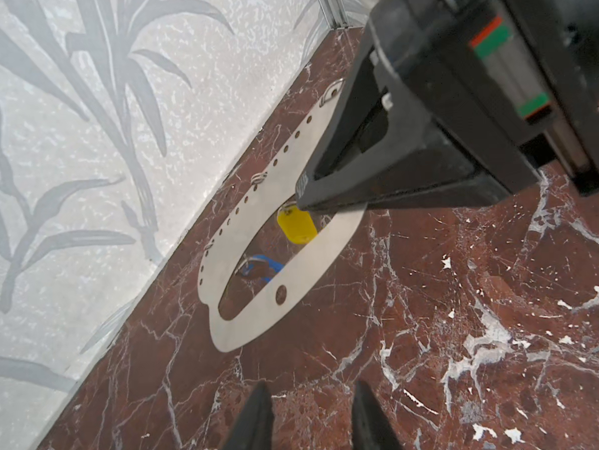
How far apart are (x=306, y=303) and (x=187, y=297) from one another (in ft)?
0.63

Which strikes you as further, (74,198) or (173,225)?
(173,225)

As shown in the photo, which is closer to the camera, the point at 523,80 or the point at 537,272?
the point at 523,80

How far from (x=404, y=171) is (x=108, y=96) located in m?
0.51

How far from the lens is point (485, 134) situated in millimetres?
79

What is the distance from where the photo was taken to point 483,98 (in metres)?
0.07

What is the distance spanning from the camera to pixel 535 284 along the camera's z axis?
300 mm

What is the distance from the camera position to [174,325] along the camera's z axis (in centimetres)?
47.4

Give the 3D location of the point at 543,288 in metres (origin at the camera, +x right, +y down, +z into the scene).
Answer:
(0.218, 0.052, 0.296)

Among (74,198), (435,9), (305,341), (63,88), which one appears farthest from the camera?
(74,198)

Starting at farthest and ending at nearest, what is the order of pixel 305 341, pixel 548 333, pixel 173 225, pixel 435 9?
1. pixel 173 225
2. pixel 305 341
3. pixel 548 333
4. pixel 435 9

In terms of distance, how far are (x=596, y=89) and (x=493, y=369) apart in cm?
27.0

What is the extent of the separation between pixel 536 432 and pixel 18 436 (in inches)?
24.71

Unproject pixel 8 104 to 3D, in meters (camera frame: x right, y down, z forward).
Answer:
(-0.342, -0.134, 0.403)

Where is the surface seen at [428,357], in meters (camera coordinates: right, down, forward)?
(0.119, 0.113, 0.312)

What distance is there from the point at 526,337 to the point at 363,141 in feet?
0.82

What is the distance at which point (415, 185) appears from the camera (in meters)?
0.10

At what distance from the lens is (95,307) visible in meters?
0.53

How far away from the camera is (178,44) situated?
0.53 m

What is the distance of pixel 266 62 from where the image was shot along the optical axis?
25.68 inches

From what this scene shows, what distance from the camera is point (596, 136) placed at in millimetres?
81

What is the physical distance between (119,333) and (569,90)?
57.8 centimetres

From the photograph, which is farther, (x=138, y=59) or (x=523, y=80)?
(x=138, y=59)
